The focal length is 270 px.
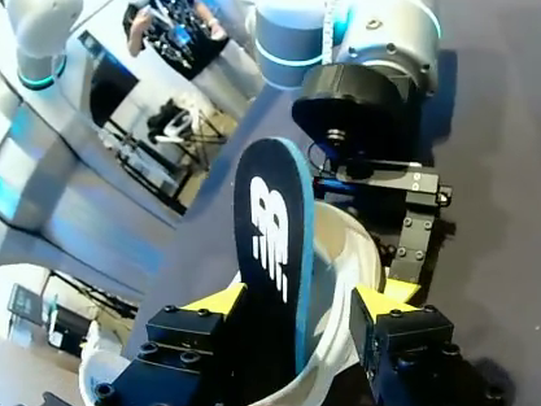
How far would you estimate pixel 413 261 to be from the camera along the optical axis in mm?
152

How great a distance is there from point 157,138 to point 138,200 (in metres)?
1.583

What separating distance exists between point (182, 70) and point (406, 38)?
5.095ft

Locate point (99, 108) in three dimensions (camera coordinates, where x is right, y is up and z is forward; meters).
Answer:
(-1.565, 0.807, 1.999)

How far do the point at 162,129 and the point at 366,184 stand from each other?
91.07 inches

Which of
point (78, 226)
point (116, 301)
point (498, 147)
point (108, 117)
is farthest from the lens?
point (108, 117)

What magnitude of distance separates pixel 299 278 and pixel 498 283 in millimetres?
158

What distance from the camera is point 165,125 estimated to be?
2.181 meters

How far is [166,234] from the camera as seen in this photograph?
0.783 m

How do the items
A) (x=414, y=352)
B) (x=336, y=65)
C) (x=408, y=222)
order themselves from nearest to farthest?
(x=414, y=352), (x=336, y=65), (x=408, y=222)

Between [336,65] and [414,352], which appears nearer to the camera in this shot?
[414,352]

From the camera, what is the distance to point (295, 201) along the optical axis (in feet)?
0.341

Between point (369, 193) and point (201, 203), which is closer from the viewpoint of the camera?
point (369, 193)

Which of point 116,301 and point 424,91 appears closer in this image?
point 424,91

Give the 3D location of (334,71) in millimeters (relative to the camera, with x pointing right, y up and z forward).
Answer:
(35, 75, 140)

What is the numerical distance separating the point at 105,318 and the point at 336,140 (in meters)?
2.814

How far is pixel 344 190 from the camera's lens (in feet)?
0.654

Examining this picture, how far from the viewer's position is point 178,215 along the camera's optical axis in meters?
0.899

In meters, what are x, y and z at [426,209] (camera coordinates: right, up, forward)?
(0.100, -0.005, 0.157)

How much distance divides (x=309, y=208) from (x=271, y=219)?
0.022 metres

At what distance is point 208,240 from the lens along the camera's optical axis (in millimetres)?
383

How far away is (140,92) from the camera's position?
2502 millimetres

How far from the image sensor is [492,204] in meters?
0.168
